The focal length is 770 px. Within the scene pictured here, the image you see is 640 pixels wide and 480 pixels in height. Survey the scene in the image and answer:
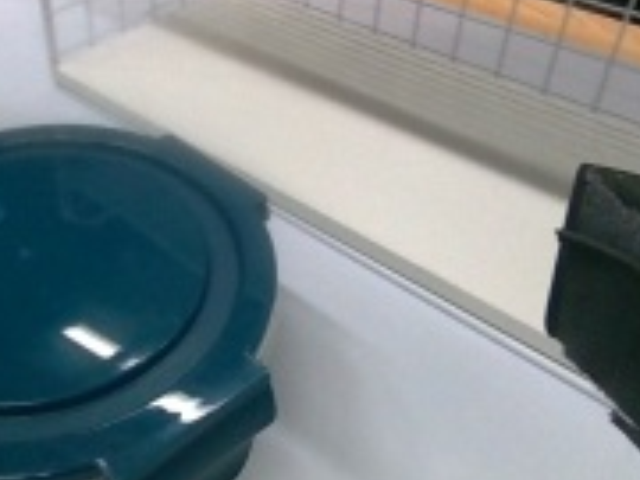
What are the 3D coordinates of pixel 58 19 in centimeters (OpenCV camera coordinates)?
(-17.0, -14.5, 47.8)

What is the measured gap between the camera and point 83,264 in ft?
0.704

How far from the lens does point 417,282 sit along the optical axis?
32.2 centimetres

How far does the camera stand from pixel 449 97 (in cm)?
41.1

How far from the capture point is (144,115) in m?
0.380

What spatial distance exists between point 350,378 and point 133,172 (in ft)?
0.355

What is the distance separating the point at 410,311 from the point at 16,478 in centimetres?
18.1

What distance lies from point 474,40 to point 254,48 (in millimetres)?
131

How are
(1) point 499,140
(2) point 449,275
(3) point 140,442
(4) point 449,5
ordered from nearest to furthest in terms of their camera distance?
1. (3) point 140,442
2. (2) point 449,275
3. (1) point 499,140
4. (4) point 449,5

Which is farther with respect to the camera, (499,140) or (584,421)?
(499,140)

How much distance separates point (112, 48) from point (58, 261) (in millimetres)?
244

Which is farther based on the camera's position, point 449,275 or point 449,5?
point 449,5

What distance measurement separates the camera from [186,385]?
0.190m

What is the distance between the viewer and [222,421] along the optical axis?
0.615 ft

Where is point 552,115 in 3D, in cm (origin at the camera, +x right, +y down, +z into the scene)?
(11.1, -6.2, 40.5)

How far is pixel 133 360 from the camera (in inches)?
7.58

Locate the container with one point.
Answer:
[72,311]

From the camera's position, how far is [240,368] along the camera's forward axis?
19.6 cm
